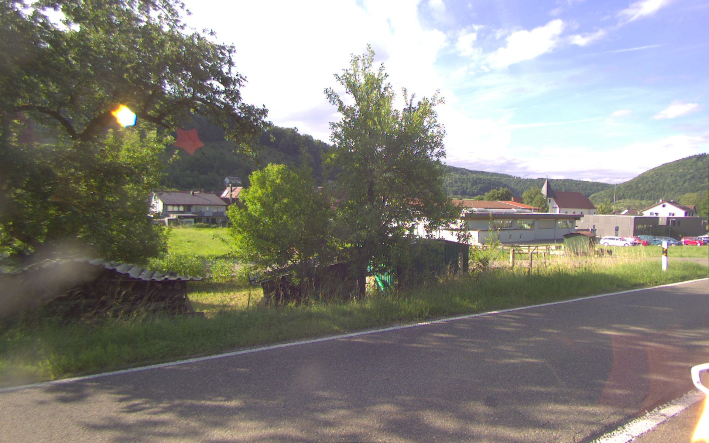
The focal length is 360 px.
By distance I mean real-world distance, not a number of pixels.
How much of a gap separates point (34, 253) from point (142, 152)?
3.73 metres

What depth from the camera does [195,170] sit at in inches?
361

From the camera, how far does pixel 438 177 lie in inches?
333

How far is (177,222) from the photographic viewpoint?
70.3m

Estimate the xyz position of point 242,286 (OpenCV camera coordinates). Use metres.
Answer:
(-4.41, 2.30, 14.00)

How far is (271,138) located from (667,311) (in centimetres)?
965

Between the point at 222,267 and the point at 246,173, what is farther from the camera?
the point at 246,173

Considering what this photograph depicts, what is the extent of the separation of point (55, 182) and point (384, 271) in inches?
253

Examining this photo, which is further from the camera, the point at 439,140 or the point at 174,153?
the point at 174,153

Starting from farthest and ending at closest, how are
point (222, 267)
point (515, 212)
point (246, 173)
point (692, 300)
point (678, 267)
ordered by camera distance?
point (515, 212)
point (246, 173)
point (222, 267)
point (678, 267)
point (692, 300)

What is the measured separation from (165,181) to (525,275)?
395 inches

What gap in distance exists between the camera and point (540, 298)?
7439mm

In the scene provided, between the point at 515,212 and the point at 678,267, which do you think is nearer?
the point at 678,267

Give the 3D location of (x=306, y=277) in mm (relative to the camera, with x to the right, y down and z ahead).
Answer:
(-1109, 1115, 7929)

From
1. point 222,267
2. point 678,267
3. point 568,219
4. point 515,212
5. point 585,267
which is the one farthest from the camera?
point 568,219

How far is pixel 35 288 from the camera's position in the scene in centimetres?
578

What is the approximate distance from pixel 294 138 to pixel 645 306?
25.1 ft

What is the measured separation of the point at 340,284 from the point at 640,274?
858 centimetres

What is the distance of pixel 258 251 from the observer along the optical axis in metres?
7.38

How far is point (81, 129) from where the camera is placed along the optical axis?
809 cm

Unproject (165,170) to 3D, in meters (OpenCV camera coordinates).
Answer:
(-5.64, -1.52, 10.71)

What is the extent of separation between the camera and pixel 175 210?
77.7 m

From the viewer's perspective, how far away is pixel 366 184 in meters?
7.75
